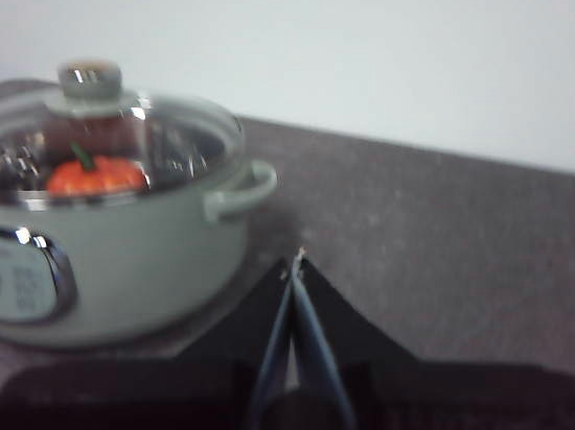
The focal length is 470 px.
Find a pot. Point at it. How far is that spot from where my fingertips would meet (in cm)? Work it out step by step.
Where the fingertips would meet: at (292, 268), depth ≈ 13.4 cm
Pot: at (104, 195), depth ≈ 29.4 cm
Forward = object depth − fingertip depth = 29.4 − 13.4 = 16.0 cm
Right of the fingertips ≈ -11.7 cm
Down from the fingertips ≈ -1.5 cm
Total distance = √(forward² + right² + down²) = √(16.0² + (-11.7)² + (-1.5)²) = 19.9 cm
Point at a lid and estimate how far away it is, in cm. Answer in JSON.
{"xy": [23, 161], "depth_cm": 43.9}
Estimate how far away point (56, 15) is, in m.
0.925
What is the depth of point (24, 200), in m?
0.284
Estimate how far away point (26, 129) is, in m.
0.440
